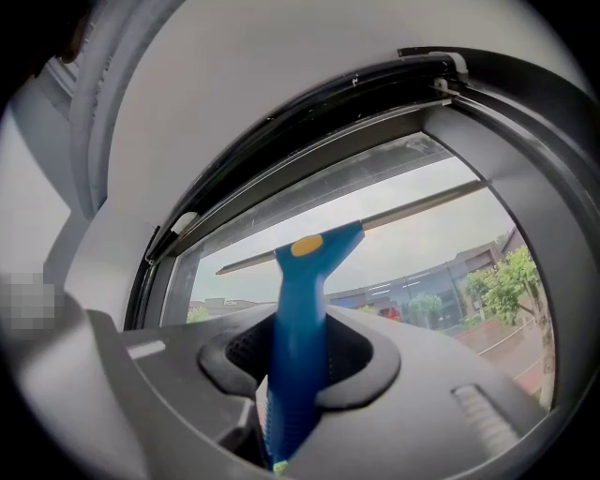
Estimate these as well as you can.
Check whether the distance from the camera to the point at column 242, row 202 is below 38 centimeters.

yes

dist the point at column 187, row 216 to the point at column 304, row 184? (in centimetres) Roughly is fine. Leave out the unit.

19

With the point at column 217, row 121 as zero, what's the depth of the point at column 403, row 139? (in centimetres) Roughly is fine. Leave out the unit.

-4

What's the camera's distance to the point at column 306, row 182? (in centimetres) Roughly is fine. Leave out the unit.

22

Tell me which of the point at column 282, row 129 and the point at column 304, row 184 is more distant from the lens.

point at column 304, row 184

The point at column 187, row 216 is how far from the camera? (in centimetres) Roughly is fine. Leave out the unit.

19

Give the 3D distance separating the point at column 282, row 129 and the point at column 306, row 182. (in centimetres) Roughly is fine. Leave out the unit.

10

